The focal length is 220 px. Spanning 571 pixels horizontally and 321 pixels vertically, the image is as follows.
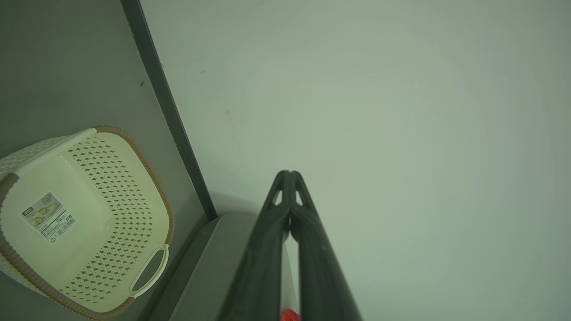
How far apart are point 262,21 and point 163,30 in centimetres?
25.8

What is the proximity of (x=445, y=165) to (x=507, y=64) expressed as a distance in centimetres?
25.8

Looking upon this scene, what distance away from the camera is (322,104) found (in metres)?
0.565

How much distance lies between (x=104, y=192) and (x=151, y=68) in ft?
1.130

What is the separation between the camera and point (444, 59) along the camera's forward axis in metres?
0.471

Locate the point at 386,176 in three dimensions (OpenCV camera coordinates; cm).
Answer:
(28.8, 1.8, 62.7)

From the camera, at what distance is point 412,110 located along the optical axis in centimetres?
53.4

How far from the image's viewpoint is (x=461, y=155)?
55.6 centimetres

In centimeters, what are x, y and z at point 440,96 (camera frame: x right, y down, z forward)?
(37.1, -17.9, 51.5)

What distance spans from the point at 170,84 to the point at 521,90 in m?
0.874

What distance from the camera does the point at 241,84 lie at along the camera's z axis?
1.955 feet

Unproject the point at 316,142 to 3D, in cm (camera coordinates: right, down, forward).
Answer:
(8.6, -7.9, 61.9)

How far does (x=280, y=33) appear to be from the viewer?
1.698ft

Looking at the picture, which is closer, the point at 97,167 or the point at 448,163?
the point at 97,167

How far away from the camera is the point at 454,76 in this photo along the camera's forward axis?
48.6cm

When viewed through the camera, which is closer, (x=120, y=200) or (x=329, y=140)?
(x=120, y=200)

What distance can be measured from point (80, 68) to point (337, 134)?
2.008 feet

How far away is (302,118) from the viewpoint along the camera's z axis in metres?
0.597

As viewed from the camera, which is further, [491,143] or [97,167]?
[491,143]

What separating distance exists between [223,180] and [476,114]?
0.745 metres

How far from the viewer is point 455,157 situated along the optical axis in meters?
0.561
